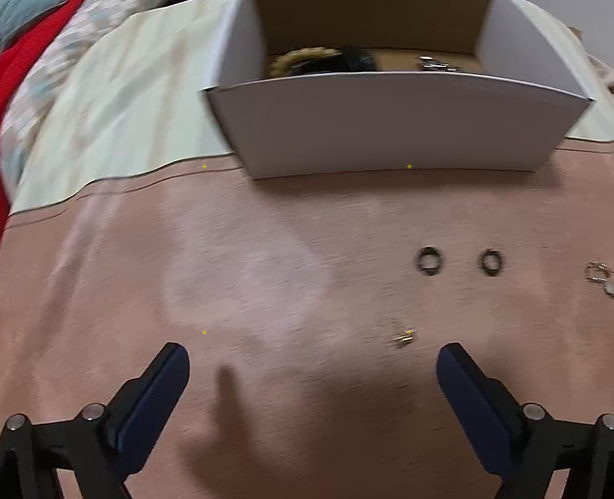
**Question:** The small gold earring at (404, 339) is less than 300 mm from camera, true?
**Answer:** yes

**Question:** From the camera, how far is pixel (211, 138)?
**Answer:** The camera is separated from pixel (211, 138) by 186 mm.

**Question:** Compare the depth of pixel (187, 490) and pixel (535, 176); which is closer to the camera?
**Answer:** Of pixel (187, 490) and pixel (535, 176), the one in front from the camera's view is pixel (187, 490).

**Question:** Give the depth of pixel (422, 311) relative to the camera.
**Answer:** The estimated depth of pixel (422, 311) from the camera is 141 mm.

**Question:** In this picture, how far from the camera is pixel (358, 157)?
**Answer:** From the viewpoint of this photo, pixel (358, 157) is 154 mm away.

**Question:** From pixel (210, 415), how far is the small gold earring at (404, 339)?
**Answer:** The real-world distance between pixel (210, 415) and the small gold earring at (404, 339) is approximately 100 mm.

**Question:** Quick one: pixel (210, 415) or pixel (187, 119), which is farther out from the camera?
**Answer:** As for pixel (187, 119) and pixel (210, 415), the farther away is pixel (187, 119).

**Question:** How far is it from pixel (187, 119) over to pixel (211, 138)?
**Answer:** Pixel (187, 119) and pixel (211, 138) sit about 31 mm from each other.

